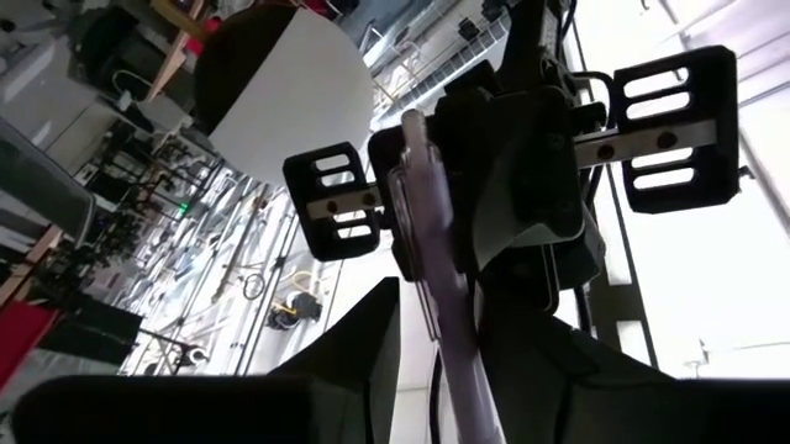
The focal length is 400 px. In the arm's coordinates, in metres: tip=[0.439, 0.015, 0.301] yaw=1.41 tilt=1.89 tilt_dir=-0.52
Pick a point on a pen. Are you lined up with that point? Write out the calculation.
Pen: at (451, 333)
Where the gripper would land, going straight down: (435, 291)
Offset right in the picture: about -0.001 m
Offset up in the picture: about 0.011 m (measured parallel to the ground, though from here the point appears below the landing spot)
Picture right, in the arm's axes = (cos(yaw), sin(yaw)) = (cos(1.41), sin(1.41)) = (0.160, 0.987)
Picture up, in the arm's axes = (-sin(yaw), cos(yaw)) = (-0.987, 0.160)
Move = offset right * picture right + offset up * picture up = -0.001 * (0.160, 0.987) + 0.011 * (-0.987, 0.160) = (-0.011, 0.001) m
New position = tip + move = (0.439, 0.015) + (-0.011, 0.001) = (0.428, 0.016) m
Distance to move = sqrt((-0.011)^2 + 0.001^2) = 0.011 m
Lined up (within 0.02 m)? 0.011 < 0.02, so yes
